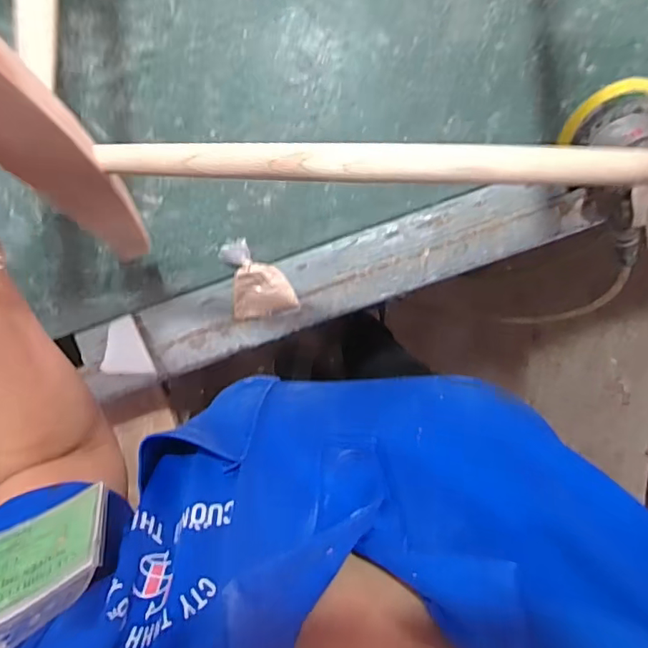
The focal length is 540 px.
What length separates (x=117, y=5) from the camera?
22.66 inches

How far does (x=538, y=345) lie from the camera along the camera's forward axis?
1307mm

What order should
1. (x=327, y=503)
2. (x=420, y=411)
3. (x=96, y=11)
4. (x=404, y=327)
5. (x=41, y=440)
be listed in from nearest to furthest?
(x=327, y=503) < (x=420, y=411) < (x=41, y=440) < (x=96, y=11) < (x=404, y=327)

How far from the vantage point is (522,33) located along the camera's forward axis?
1.931 feet

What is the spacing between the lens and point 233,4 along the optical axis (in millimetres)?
578

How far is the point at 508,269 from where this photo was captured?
1265mm

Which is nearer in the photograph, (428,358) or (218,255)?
(218,255)

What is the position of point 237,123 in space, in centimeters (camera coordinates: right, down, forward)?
(-9.5, -21.8, 58.7)

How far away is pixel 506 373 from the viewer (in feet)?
4.354

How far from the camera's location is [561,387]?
1.336 m

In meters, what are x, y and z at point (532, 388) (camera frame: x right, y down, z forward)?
(0.515, 0.158, 1.331)

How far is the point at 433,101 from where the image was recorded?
0.594m

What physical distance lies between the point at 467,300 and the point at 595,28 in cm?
73.8

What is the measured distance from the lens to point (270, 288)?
1.936ft

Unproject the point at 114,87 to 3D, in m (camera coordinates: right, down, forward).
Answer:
(-0.227, -0.256, 0.584)

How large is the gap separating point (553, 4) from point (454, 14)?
0.109m

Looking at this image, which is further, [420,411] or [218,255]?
[218,255]

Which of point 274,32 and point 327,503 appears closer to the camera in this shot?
point 327,503

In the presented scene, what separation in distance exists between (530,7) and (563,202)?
0.213m

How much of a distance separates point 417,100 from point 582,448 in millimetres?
1131

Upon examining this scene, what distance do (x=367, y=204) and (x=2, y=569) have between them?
1.562ft

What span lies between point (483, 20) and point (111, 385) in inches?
22.74

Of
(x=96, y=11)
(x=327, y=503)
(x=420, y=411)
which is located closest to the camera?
(x=327, y=503)
